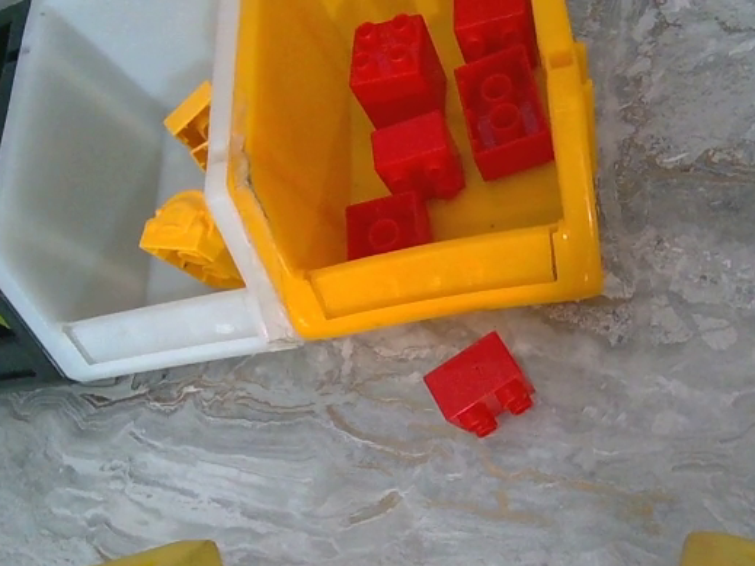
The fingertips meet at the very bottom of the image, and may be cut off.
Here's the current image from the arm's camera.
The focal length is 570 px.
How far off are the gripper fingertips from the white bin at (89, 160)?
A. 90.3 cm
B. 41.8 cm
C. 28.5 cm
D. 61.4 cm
C

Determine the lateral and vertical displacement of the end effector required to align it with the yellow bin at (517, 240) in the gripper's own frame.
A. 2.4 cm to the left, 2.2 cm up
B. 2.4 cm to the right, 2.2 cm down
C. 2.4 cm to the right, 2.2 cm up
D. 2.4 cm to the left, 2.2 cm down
C

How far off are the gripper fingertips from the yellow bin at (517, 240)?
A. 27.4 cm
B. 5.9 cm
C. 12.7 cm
C

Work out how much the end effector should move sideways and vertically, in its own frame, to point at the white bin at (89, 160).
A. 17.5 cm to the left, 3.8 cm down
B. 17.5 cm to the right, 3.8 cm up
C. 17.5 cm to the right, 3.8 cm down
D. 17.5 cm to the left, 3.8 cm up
D

